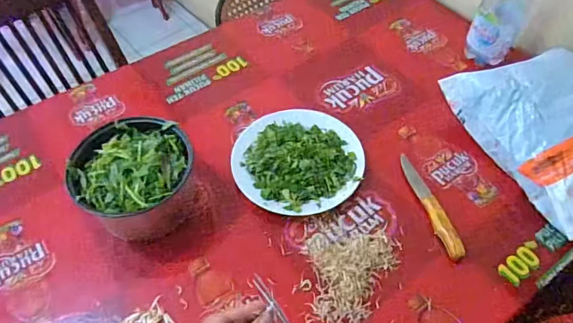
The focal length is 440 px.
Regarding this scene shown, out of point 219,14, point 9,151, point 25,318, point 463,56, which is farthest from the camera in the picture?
point 219,14

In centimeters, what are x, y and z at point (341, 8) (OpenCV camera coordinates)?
(13.0, -35.7, 103.3)

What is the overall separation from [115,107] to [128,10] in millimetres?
1527

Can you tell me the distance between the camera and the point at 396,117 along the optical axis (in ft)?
2.714

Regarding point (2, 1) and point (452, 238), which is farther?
point (2, 1)

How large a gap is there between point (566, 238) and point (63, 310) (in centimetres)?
73.3

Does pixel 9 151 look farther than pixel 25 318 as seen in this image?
Yes

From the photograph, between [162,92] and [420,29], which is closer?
[162,92]

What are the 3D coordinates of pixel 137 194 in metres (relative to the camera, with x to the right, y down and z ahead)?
(-0.207, 0.046, 0.614)

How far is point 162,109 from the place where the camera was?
843mm

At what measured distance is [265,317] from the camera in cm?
44.7

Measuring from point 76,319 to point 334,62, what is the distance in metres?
0.663

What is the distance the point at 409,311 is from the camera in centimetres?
61.0

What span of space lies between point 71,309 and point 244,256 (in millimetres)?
250

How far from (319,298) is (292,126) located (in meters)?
0.305

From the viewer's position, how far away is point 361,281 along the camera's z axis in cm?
62.9

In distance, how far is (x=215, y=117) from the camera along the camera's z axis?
2.772ft

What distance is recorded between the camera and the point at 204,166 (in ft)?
2.533

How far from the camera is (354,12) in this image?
102.1cm

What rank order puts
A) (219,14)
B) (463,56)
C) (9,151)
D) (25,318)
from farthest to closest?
1. (219,14)
2. (463,56)
3. (9,151)
4. (25,318)

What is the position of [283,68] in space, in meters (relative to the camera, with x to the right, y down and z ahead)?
(-0.006, -0.194, 0.920)

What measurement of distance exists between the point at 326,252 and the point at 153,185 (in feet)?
0.881

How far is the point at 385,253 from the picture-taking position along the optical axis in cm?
65.6
